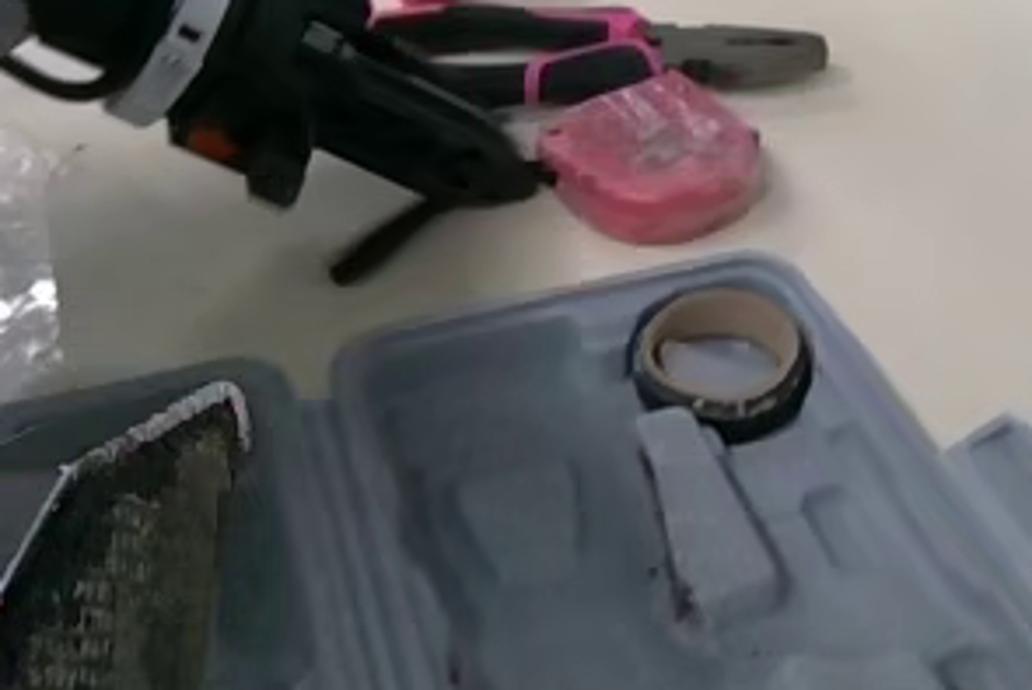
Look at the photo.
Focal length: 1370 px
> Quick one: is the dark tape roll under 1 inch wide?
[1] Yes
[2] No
[2]
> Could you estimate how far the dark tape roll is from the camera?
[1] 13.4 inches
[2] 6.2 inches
[1]
